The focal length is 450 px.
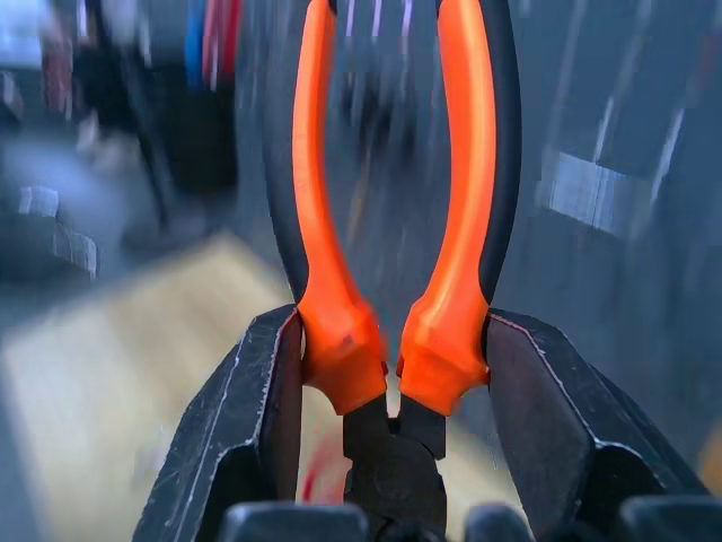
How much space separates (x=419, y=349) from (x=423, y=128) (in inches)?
8.63

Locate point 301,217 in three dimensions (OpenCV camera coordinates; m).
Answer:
(-0.010, -0.010, 0.087)

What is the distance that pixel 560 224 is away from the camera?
0.239 m

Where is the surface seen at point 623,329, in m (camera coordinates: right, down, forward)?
(0.143, 0.031, 0.235)

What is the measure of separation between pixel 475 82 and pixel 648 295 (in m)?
0.187

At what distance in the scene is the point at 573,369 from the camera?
6.8 cm

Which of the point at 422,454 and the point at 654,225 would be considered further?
the point at 654,225

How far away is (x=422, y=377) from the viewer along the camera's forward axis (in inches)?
3.51

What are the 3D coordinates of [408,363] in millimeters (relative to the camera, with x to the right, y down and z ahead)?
(11, 19, 90)

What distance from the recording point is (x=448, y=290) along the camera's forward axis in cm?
8.7

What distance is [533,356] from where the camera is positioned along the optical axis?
7.4 centimetres

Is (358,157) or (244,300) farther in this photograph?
(244,300)

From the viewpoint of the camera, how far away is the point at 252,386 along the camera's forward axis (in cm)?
6.5

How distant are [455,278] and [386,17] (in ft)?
0.774

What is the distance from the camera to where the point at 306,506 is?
0.048m

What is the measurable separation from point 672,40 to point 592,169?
0.197 ft

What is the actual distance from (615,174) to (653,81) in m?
0.042

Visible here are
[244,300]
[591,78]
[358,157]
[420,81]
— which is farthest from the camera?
[244,300]

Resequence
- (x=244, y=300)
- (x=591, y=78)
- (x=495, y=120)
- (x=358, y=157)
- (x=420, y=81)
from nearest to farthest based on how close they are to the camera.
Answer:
(x=495, y=120) < (x=591, y=78) < (x=420, y=81) < (x=358, y=157) < (x=244, y=300)

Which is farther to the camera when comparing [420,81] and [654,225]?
[420,81]

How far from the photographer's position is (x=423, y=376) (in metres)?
0.089

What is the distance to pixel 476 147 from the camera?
3.44 inches
